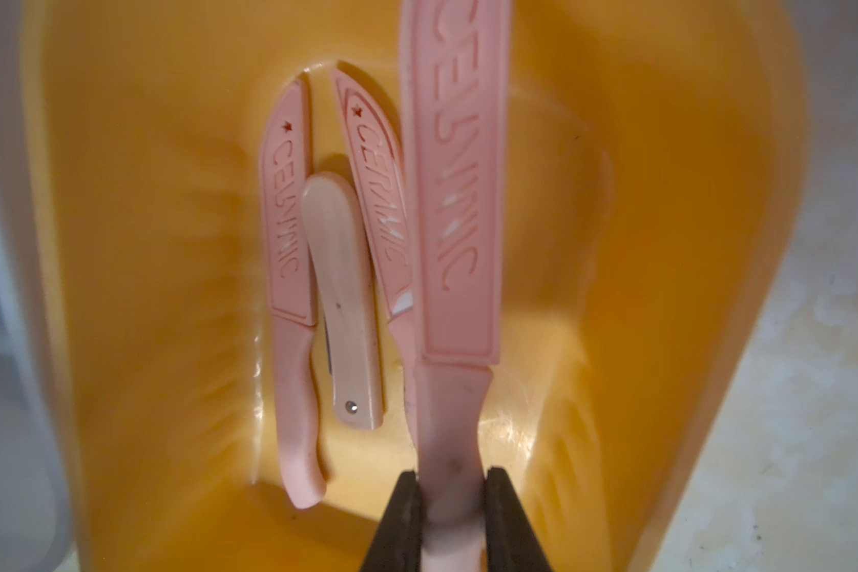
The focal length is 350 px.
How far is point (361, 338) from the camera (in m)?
0.152
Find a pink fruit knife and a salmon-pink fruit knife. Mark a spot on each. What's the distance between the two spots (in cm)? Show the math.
Pink fruit knife: pixel (369, 133), depth ≈ 13.4 cm
Salmon-pink fruit knife: pixel (284, 157), depth ≈ 14.0 cm
Gap in the image plane ≈ 3.7 cm
Depth gap = 14.0 - 13.4 = 0.6 cm
Straight-line distance = √(gap in the image plane² + depth gap²) = √(3.7² + 0.6²) = 3.7 cm
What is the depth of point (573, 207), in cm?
12.9
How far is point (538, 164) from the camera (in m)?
0.128
